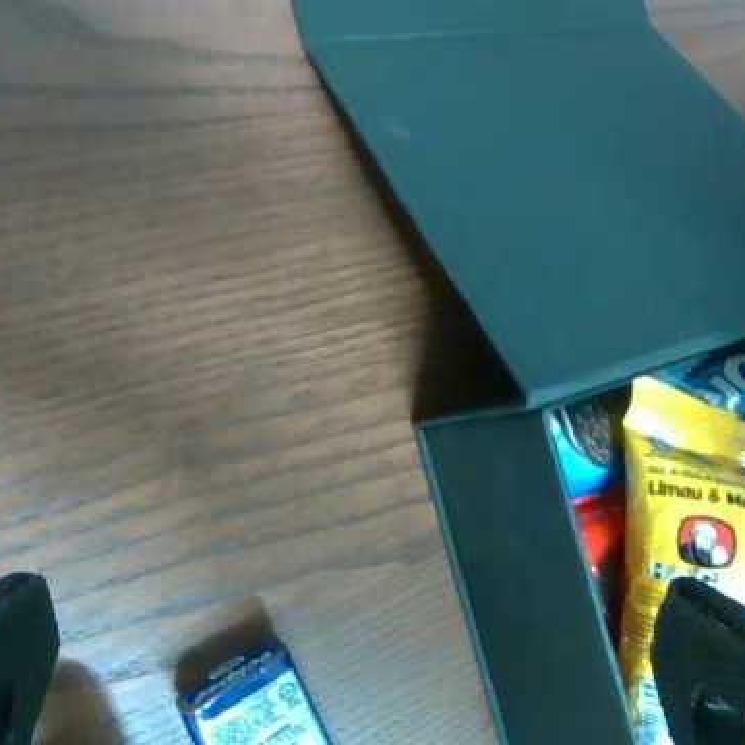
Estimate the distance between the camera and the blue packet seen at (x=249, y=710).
Around 218mm
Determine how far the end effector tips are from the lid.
Around 213mm
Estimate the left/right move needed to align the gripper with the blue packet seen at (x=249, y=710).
32mm left
